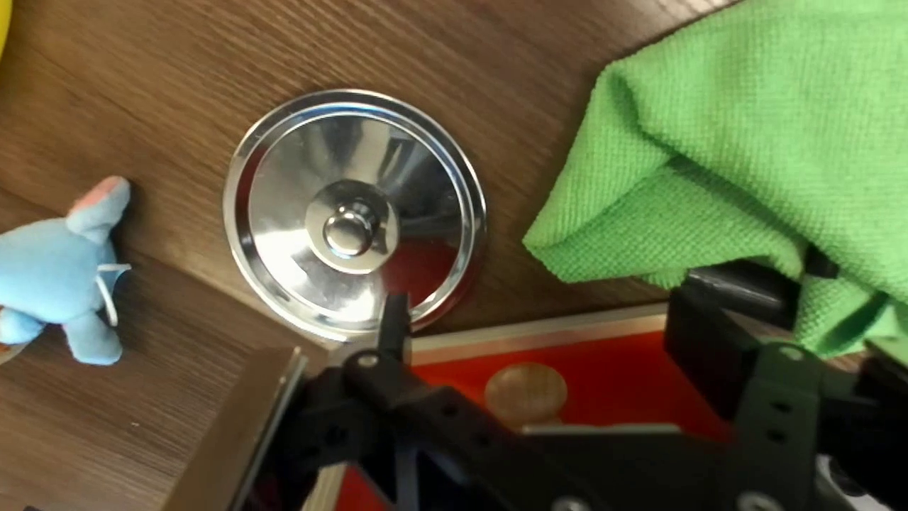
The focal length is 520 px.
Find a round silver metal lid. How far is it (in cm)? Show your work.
Pixel: (297, 213)
Edge pixels: (226, 233), (481, 193)
Size in pixels = sqrt((481 - 226)^2 + (233 - 193)^2) = 258 px
Actual size ≈ 10.0 cm
Depth = focal length * actual size / size in pixels = 520 * 10.0 / 258 = 20.2 cm
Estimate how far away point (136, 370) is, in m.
0.231
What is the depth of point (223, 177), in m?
0.196
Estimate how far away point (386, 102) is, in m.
0.181
